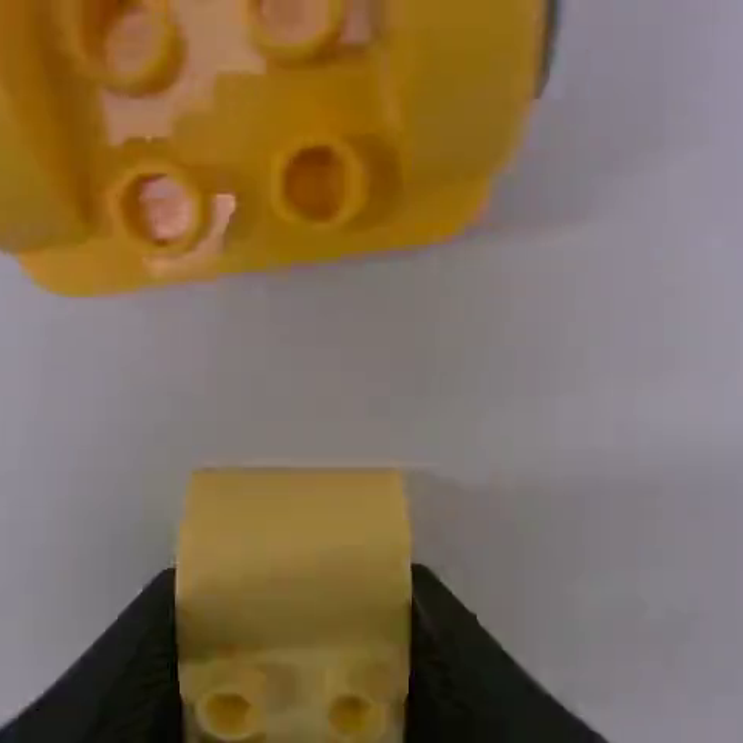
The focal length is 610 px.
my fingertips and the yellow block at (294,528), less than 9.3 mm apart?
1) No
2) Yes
1
